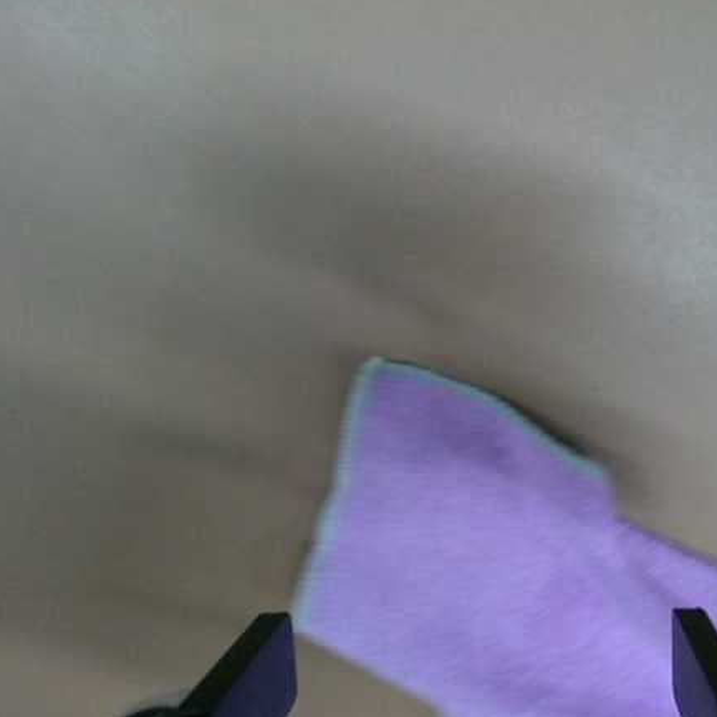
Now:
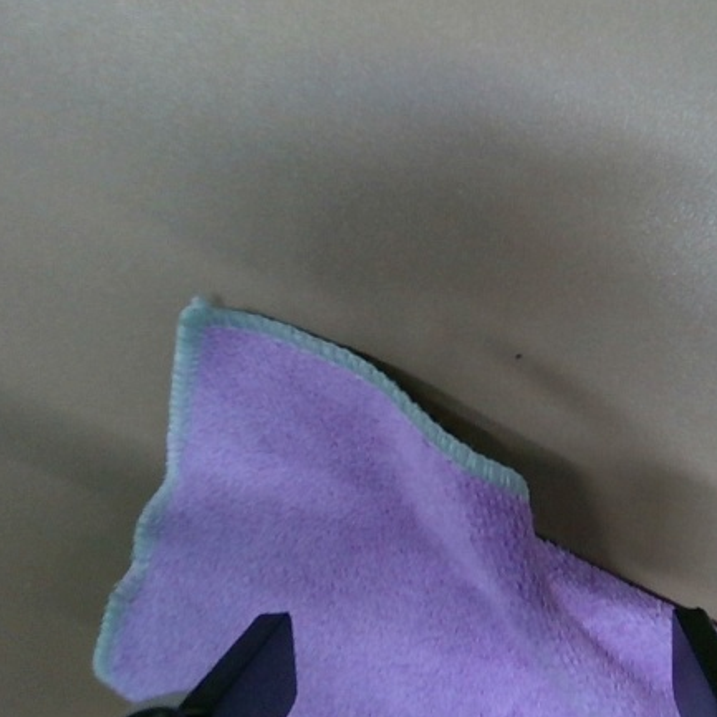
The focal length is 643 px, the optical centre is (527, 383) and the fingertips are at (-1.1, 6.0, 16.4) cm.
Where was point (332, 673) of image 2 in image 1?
[465, 617]
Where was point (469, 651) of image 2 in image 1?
[562, 597]
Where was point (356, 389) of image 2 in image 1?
[484, 415]
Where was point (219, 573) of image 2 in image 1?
[381, 549]
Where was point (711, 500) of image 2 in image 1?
out of view
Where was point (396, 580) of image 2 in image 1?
[510, 548]
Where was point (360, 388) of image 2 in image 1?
[487, 414]
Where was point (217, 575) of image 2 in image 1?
[380, 550]
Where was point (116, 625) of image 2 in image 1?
[310, 589]
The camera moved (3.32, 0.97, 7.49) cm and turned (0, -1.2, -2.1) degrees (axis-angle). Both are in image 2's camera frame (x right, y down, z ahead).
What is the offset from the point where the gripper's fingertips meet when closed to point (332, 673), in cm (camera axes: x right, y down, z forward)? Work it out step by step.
Same point in image 1: (465, 617)
Lens distortion: small
Corrected for the turn = (465, 617) rotated by (0, 1.2, 2.1) degrees = (470, 614)
Disparity in x = 470 - 332 = 138 px
Pixels from centre = 470 - 527 = -57 px
Depth = (focal length * move right - pixels from centre * move ahead) / disparity = (643 * 3.32 - (-57) * 7.49) / 138 = (2134.76 - (-426.93)) / 138 = 2561.69 / 138 = 18.6 cm
Right of the camera = (x - centre x) * depth / focal length = (332 - 527) * 18.6 / 643 = -5.6 cm
Down from the camera = (y - centre y) * depth / focal length = (673 - 383) * 18.6 / 643 = 8.4 cm
Offset = (right, down, depth) - fingertips = (-5.6, 8.4, 18.6) - (-1.1, 6.0, 16.4) = (-4.5, 2.4, 2.2) cm
Would the fingertips close on that exact spot? no
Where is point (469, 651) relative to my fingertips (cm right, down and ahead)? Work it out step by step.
Same point in image 1: (562, 597)
Lens distortion: small
Corrected for the turn = (562, 597) rotated by (0, 1.2, 2.1) degrees = (568, 599)
Disparity in x = 568 - 469 = 99 px
Pixels from centre = 568 - 527 = 41 px
Depth = (focal length * move right - pixels from centre * move ahead) / disparity = (643 * 3.32 - 41 * 7.49) / 99 = (2134.76 - 307.09) / 99 = 1827.67 / 99 = 18.5 cm
Right of the camera = (x - centre x) * depth / focal length = (469 - 527) * 18.5 / 643 = -1.7 cm
Down from the camera = (y - centre y) * depth / focal length = (651 - 383) * 18.5 / 643 = 7.7 cm
Offset = (right, down, depth) - fingertips = (-1.7, 7.7, 18.5) - (-1.1, 6.0, 16.4) = (-0.6, 1.7, 2.1) cm
Would the fingertips close on that exact spot? no
